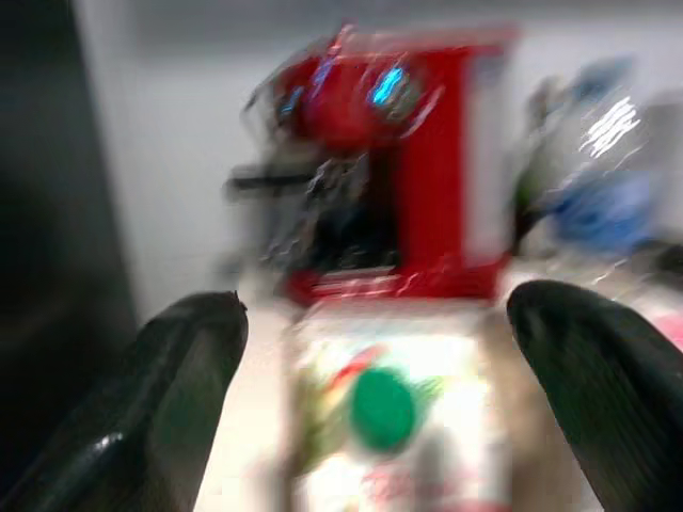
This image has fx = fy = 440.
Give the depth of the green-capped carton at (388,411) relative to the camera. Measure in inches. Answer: 6.3 inches
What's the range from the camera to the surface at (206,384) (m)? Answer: 0.078 metres
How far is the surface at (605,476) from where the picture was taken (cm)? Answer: 7.0 centimetres
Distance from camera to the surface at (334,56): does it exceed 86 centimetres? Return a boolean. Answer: false
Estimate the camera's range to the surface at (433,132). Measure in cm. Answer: 43.3 centimetres
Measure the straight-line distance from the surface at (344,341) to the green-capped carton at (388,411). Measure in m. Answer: 0.030 metres
